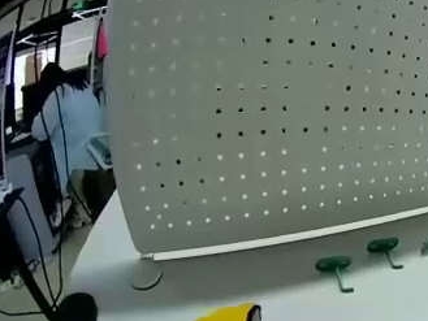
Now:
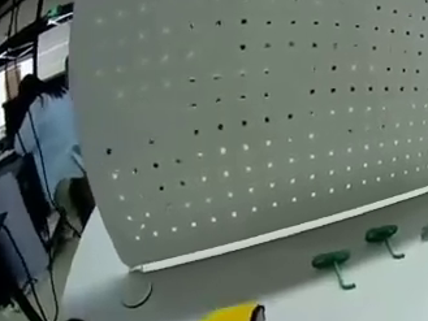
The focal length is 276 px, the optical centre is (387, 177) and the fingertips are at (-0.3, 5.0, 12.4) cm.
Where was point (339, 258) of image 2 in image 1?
[340, 263]
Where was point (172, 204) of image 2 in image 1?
[189, 199]
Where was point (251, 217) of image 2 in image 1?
[262, 220]
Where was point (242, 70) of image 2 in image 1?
[264, 83]
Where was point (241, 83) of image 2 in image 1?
[262, 95]
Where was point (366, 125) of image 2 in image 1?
[376, 143]
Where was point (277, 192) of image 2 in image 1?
[289, 199]
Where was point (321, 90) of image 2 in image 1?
[336, 107]
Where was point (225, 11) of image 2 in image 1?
[251, 26]
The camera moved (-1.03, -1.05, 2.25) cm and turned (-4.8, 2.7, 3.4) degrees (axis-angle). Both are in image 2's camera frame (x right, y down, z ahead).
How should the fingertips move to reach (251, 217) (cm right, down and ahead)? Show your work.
Match in image 1: (262, 220)
Lens distortion: large, but it has little effect on this depth
Corrected for the turn = (262, 220) rotated by (4.8, -2.7, -3.4) degrees = (250, 205)
Parallax in y = 205 - 217 = -12 px
Pixels from centre = 205 - 177 = 28 px
Depth = (focal length * move down - pixels from centre * move ahead) / parallax = (276 * (-1.05) - 28 * 2.25) / (-12) = (-289.8 - 63) / (-12) = -352.8 / (-12) = 29.4 cm
Right of the camera ~ -16.0 cm
Down from the camera ~ 4.7 cm
From the fingertips = (right, down, depth) - fingertips = (-16.0, 4.7, 29.4) - (-0.3, 5.0, 12.4) = (-15.7, -0.3, 17.0) cm
If I closed now, would that point be between the fingertips? no
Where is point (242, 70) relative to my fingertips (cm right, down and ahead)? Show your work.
Match in image 1: (264, 83)
Lens distortion: too large to triangulate
Estimated depth ~ 22.8 cm
Right of the camera ~ -14.2 cm
Down from the camera ~ -10.4 cm
From the fingertips = (right, down, depth) - fingertips = (-14.2, -10.4, 22.8) - (-0.3, 5.0, 12.4) = (-13.9, -15.4, 10.4) cm
If I closed now, would that point be between the fingertips? no
